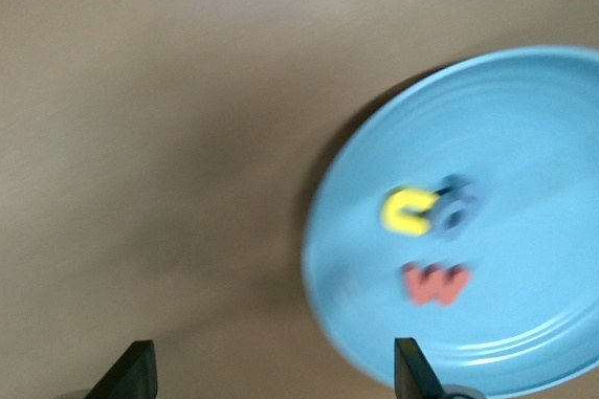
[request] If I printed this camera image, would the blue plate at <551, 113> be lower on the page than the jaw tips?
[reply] No.
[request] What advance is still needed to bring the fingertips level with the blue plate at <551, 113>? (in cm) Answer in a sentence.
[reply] Along where the gripper points, the separation between its tips and the blue plate at <551, 113> is 4.1 cm.
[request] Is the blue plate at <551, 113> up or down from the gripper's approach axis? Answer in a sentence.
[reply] To aim directly at the blue plate at <551, 113>, the end effector must shift, in its own frame, up.
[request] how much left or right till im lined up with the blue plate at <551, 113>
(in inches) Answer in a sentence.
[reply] For the fingers to line up with the blue plate at <551, 113>, the hand should shift 5.2 in to the right.
